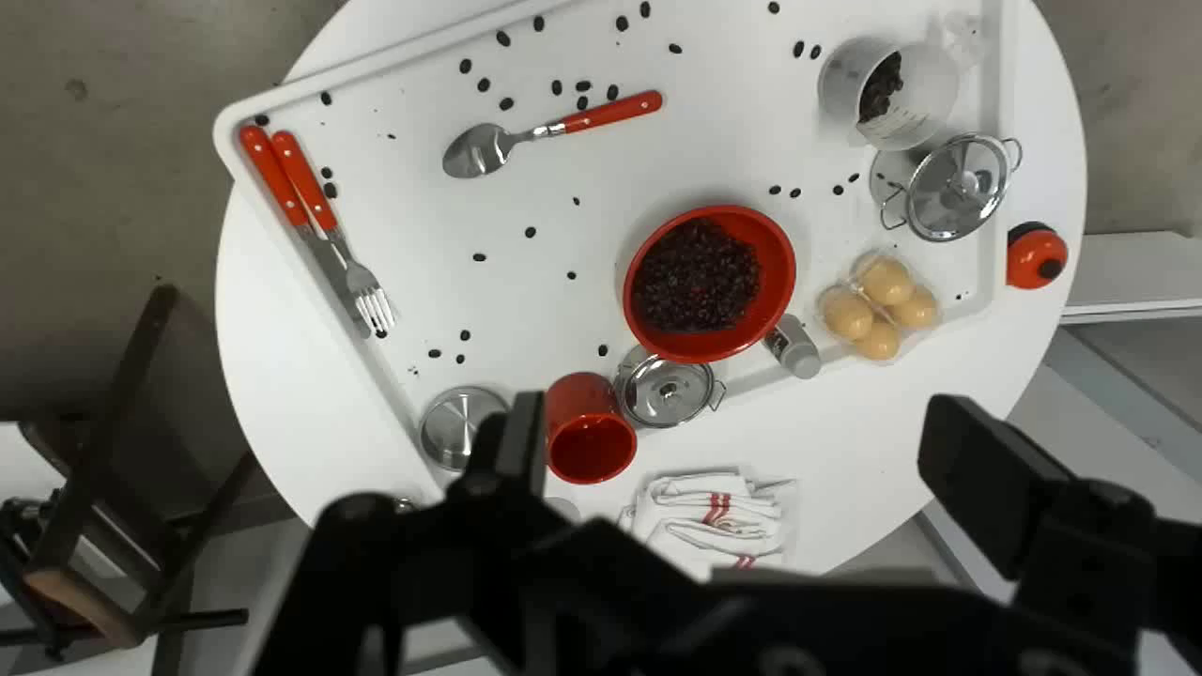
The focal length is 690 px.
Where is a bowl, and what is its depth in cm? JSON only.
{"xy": [690, 348], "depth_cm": 70.8}
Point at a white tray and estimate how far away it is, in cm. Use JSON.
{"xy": [736, 139], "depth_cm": 62.5}
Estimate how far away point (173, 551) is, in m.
1.239
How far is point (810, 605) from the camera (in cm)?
9.1
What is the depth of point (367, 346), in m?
0.675
